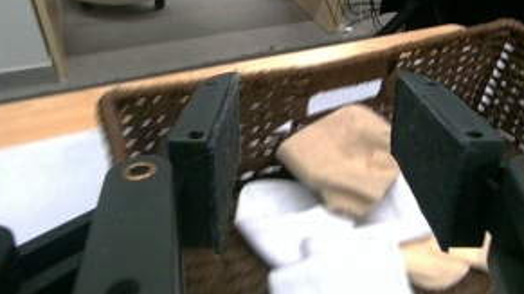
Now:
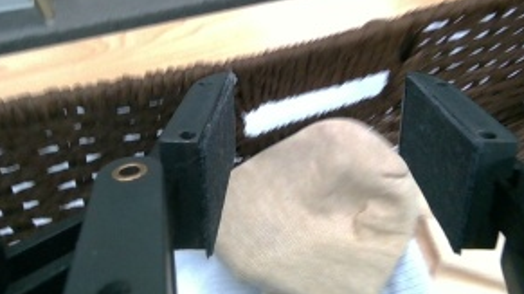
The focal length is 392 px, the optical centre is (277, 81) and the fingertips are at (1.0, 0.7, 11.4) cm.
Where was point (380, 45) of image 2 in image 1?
[376, 63]
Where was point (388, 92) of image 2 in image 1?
[382, 94]
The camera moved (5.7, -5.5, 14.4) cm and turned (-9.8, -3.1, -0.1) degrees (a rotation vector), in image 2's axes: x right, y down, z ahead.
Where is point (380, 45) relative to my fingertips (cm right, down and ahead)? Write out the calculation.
Same point in image 1: (376, 63)
Lens distortion: small
Without the rotation = (376, 63) rotated by (9.8, 3.1, 0.1) degrees = (402, -6)
Parallax in y = -6 - 45 = -51 px
Pixels from centre = -6 - 81 = -87 px
Depth = (focal length · move down - pixels from centre · move ahead) / parallax = (392 · (-5.5) - (-87) · 14.4) / (-51) = (-2156 - (-1252.8)) / (-51) = -903.2 / (-51) = 17.7 cm
Right of the camera = (x - centre x) · depth / focal length = (380 - 277) · 17.7 / 392 = 4.7 cm
Down from the camera = (y - centre y) · depth / focal length = (45 - 81) · 17.7 / 392 = -1.6 cm
From the fingertips = (right, down, depth) - fingertips = (4.7, -1.6, 17.7) - (1.0, 0.7, 11.4) = (3.7, -2.3, 6.3) cm
Between the fingers? no
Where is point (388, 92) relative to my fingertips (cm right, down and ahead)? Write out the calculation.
Same point in image 1: (382, 94)
Lens distortion: small
Without the rotation = (382, 94) rotated by (9.8, 3.1, 0.1) degrees = (406, 26)
Parallax in y = 26 - 92 = -66 px
Pixels from centre = 26 - 81 = -55 px
Depth = (focal length · move down - pixels from centre · move ahead) / parallax = (392 · (-5.5) - (-55) · 14.4) / (-66) = (-2156 - (-792)) / (-66) = -1364 / (-66) = 20.7 cm
Right of the camera = (x - centre x) · depth / focal length = (388 - 277) · 20.7 / 392 = 5.9 cm
Down from the camera = (y - centre y) · depth / focal length = (92 - 81) · 20.7 / 392 = 0.6 cm
From the fingertips = (right, down, depth) - fingertips = (5.9, 0.6, 20.7) - (1.0, 0.7, 11.4) = (4.9, -0.1, 9.3) cm
Between the fingers? no
